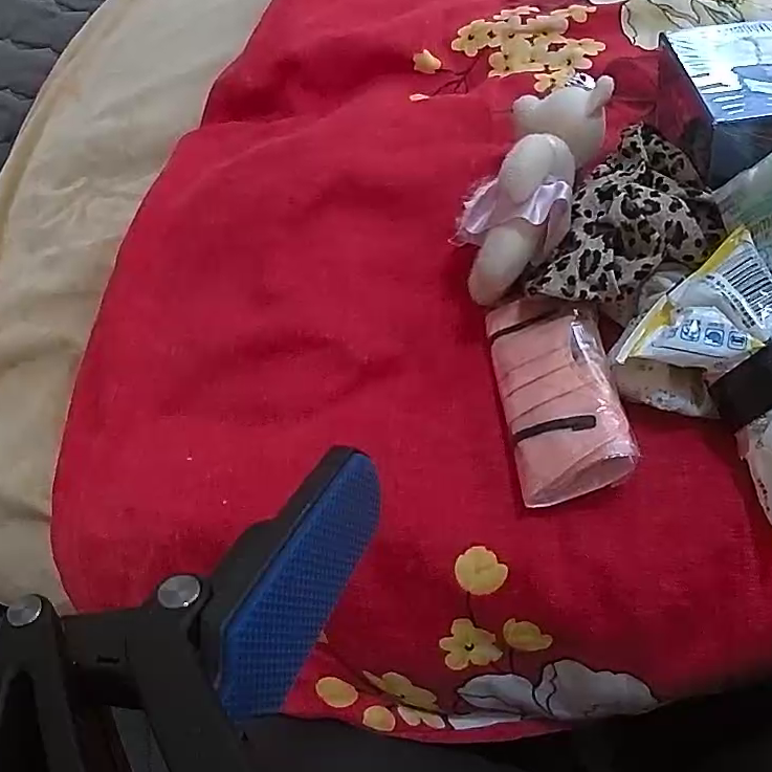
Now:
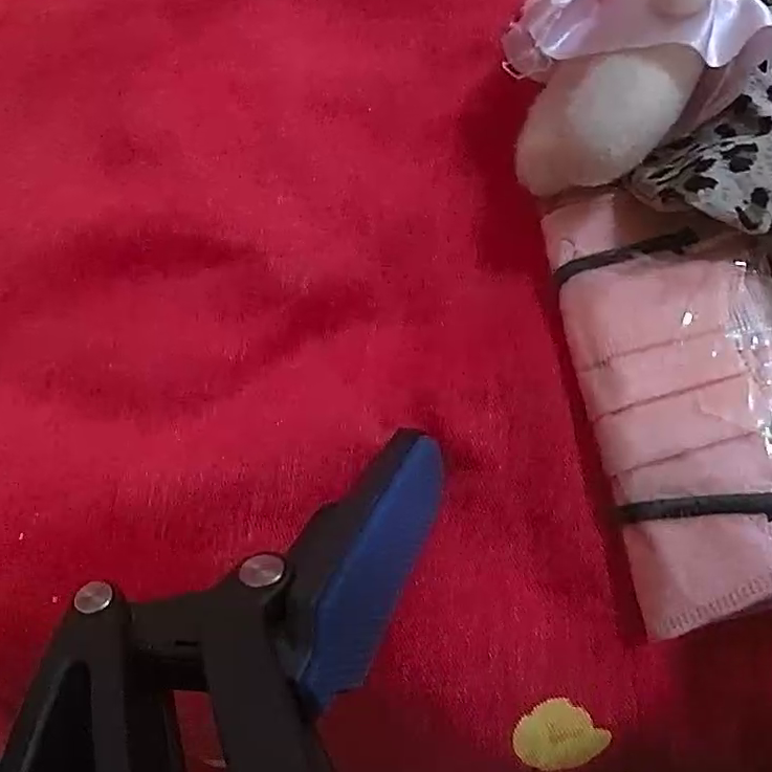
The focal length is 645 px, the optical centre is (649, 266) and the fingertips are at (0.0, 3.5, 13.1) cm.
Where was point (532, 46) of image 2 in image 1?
[463, 229]
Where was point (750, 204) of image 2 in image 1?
[567, 285]
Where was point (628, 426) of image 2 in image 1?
[513, 400]
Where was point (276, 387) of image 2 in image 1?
[353, 403]
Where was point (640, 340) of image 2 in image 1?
[521, 361]
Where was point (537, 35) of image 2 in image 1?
[463, 223]
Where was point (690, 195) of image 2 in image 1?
[539, 287]
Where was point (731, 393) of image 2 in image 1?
[559, 375]
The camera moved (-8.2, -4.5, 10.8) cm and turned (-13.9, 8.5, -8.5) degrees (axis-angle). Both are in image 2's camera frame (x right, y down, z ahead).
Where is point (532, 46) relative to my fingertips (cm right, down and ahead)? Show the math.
Same point in image 1: (463, 229)
Lens distortion: small
Without the rotation = (463, 229) rotated by (13.9, -8.5, 8.5) degrees = (362, 21)
Shift in x = 362 - 532 = -170 px
Pixels from centre = 362 - 649 = -287 px
Depth = (focal length · move right - pixels from centre · move ahead) / shift = (645 · (-8.2) - (-287) · 10.8) / (-170) = (-5289 - (-3099.6)) / (-170) = -2189.4 / (-170) = 12.9 cm
Right of the camera ≈ -2.5 cm
Down from the camera ≈ -4.7 cm
From the fingertips = (right, down, depth) - fingertips = (-2.5, -4.7, 12.9) - (0.0, 3.5, 13.1) = (-2.5, -8.2, -0.2) cm
Between the fingers? no
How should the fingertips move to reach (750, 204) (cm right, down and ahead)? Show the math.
Same point in image 1: (567, 285)
Lens distortion: small
Without the rotation = (567, 285) rotated by (13.9, -8.5, 8.5) degrees = (474, 104)
Shift in x = 474 - 750 = -276 px
Pixels from centre = 474 - 649 = -175 px
Depth = (focal length · move right - pixels from centre · move ahead) / shift = (645 · (-8.2) - (-175) · 10.8) / (-276) = (-5289 - (-1890)) / (-276) = -3399 / (-276) = 12.3 cm
Right of the camera = (x - centre x) · depth / focal length = (750 - 649) · 12.3 / 645 = 1.9 cm
Down from the camera = (y - centre y) · depth / focal length = (204 - 266) · 12.3 / 645 = -1.2 cm
From the fingertips = (right, down, depth) - fingertips = (1.9, -1.2, 12.3) - (0.0, 3.5, 13.1) = (1.9, -4.7, -0.8) cm
Between the fingers? no
